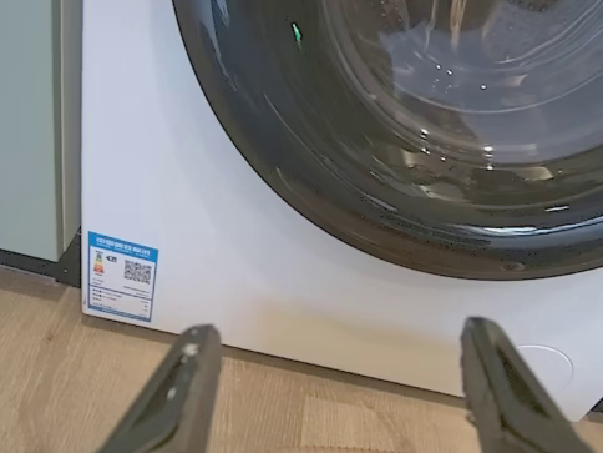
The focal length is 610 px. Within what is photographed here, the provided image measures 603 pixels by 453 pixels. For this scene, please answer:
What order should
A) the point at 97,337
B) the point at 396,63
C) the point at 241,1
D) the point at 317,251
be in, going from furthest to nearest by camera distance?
the point at 97,337, the point at 317,251, the point at 396,63, the point at 241,1

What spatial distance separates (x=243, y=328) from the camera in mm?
666

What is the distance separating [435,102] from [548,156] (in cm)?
10.3

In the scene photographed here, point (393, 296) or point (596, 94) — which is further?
point (393, 296)

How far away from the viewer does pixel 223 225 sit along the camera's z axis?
576mm

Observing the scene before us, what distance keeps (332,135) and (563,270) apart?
0.755ft

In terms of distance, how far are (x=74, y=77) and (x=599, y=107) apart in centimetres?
42.0

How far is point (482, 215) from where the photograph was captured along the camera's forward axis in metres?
0.503

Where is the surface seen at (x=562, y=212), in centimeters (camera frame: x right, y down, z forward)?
(21.4, -1.1, 48.7)

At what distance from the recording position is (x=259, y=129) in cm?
48.1

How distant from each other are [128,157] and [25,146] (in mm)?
96

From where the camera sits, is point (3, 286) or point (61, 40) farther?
point (3, 286)

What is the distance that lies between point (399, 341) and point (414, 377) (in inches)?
2.72

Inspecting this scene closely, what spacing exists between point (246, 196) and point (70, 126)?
6.24 inches

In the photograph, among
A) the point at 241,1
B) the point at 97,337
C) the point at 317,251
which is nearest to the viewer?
the point at 241,1

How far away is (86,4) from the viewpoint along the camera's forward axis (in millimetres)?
463

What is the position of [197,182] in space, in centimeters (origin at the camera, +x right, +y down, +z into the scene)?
(-9.0, -3.8, 55.0)

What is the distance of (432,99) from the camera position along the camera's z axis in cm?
49.2

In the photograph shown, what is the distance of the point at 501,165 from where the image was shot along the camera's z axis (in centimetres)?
49.5

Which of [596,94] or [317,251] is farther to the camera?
[317,251]

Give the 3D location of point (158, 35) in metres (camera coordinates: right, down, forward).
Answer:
(-0.104, -0.140, 0.468)

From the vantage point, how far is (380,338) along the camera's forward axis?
0.649 m

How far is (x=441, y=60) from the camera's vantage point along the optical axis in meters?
0.479
